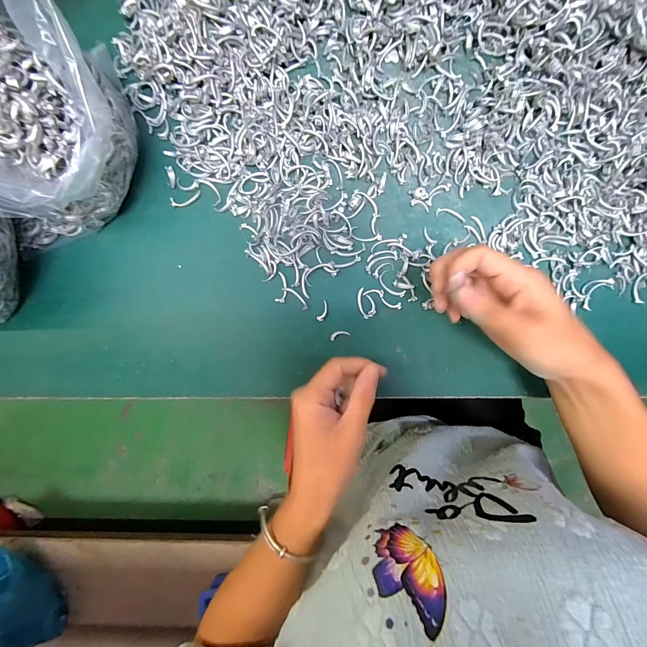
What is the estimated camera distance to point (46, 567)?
2.649 ft

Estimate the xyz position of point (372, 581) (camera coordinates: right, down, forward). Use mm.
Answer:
(27, 141, 169)

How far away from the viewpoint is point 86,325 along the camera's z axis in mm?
304

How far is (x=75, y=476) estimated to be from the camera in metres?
1.030

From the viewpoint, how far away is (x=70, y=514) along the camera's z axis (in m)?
1.057

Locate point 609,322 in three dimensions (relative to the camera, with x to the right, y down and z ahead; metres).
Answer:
(0.281, -0.001, 0.304)

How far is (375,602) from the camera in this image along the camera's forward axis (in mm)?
161

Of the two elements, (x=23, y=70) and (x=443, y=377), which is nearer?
(x=23, y=70)

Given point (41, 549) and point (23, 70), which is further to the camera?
point (41, 549)

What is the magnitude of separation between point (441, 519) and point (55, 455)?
1286mm

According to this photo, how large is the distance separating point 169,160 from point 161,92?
0.203 feet

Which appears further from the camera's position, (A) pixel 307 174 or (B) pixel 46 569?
(B) pixel 46 569

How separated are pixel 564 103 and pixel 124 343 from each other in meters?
0.477

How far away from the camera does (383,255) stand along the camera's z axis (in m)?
0.300

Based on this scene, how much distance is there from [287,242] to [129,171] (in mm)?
156

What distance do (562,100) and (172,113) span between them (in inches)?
14.32

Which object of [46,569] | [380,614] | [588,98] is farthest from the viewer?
[46,569]

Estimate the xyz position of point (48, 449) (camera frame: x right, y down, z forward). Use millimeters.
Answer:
(-894, 410, 1005)

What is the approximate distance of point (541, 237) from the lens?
0.978 ft

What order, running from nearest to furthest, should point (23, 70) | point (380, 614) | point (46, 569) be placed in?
point (380, 614), point (23, 70), point (46, 569)

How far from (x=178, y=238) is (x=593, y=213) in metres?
0.400

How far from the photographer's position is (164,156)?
0.293 meters

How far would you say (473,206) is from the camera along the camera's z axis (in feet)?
0.986
